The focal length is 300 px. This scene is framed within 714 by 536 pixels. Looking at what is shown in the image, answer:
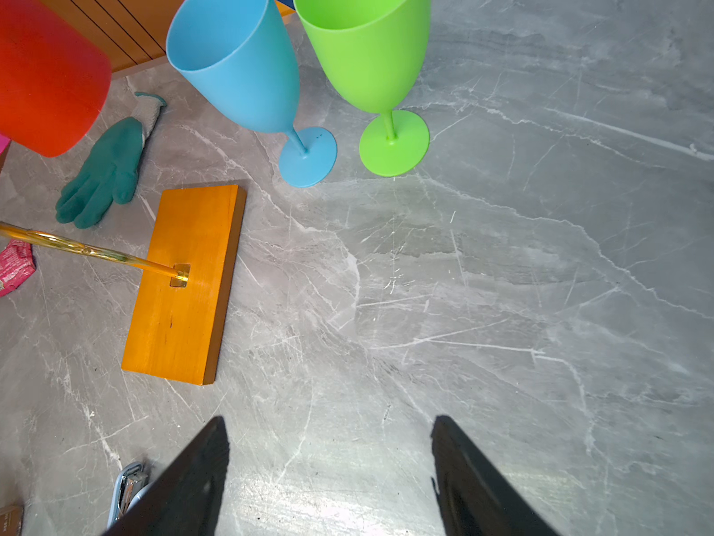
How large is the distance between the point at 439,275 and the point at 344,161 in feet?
0.521

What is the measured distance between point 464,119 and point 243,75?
0.221 meters

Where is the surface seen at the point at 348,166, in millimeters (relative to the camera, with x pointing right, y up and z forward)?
(-11, 108, 336)

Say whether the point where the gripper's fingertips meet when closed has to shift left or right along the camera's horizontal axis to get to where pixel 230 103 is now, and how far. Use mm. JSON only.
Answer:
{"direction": "left", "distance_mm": 86}

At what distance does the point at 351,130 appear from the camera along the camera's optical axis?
34.5 cm

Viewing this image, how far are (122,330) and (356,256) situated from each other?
318 mm

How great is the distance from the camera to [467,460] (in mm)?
77

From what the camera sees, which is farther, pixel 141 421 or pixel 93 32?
pixel 93 32

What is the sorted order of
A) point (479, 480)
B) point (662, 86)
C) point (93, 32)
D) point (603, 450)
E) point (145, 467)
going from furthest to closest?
point (93, 32) > point (145, 467) > point (662, 86) > point (603, 450) > point (479, 480)

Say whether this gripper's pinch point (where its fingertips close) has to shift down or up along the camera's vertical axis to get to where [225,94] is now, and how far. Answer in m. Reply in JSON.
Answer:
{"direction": "up", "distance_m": 0.166}

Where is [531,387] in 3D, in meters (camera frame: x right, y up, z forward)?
(0.135, -0.087, 0.252)

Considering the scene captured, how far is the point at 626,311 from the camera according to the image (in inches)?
9.81

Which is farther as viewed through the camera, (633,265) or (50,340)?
(50,340)

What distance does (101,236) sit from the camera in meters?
0.412

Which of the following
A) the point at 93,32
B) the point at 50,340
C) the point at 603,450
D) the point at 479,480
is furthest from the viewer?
the point at 93,32

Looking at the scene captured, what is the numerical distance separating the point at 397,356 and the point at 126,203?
1.425 feet

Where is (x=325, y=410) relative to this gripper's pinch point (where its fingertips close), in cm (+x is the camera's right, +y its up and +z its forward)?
(-2.1, -7.7, 18.8)

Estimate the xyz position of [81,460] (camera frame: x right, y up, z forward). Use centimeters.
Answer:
(-33.1, -21.6, 33.6)

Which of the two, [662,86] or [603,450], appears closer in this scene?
[603,450]

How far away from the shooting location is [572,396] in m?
0.245

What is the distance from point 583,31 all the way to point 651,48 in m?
0.056

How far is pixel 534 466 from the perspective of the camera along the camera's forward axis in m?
0.241

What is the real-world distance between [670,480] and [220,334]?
1.233 feet

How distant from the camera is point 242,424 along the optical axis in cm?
30.0

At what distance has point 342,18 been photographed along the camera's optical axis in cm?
21.9

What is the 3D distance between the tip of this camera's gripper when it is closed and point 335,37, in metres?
0.188

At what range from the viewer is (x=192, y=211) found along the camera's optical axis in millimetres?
351
